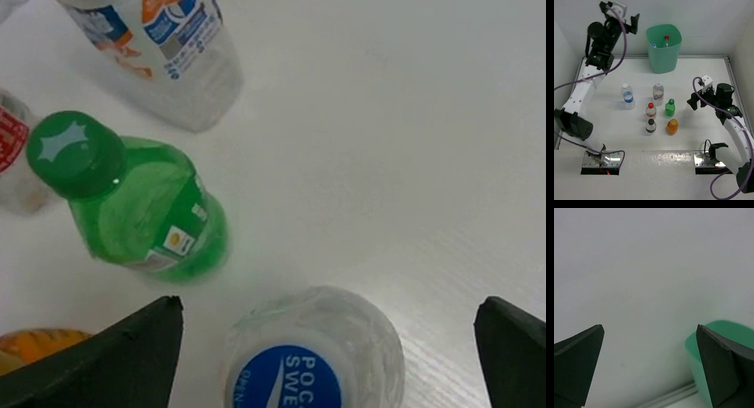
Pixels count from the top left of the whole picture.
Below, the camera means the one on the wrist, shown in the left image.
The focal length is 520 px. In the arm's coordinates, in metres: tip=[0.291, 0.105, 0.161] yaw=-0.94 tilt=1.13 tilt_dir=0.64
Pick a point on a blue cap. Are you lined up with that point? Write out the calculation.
Blue cap: pixel (303, 394)
Going straight down, the gripper lands at: (342, 347)
Gap right in the picture ≈ -0.004 m
Gap up in the picture ≈ -0.023 m
Picture right, in the arm's axes = (cos(yaw), sin(yaw)) = (cos(-0.94), sin(-0.94)) = (0.590, -0.808)
Picture up, in the arm's axes = (-sin(yaw), cos(yaw)) = (0.808, 0.590)
Move = gap right · picture right + gap up · picture up = -0.004 · (0.590, -0.808) + (-0.023) · (0.808, 0.590) = (-0.021, -0.010) m
Target = tip + move = (0.291, 0.105) + (-0.021, -0.010) = (0.270, 0.095) m
Length of the move = √((-0.021)² + (-0.010)²) = 0.023 m
Lined up (within 0.02 m)? 0.023 ≥ 0.02, so no
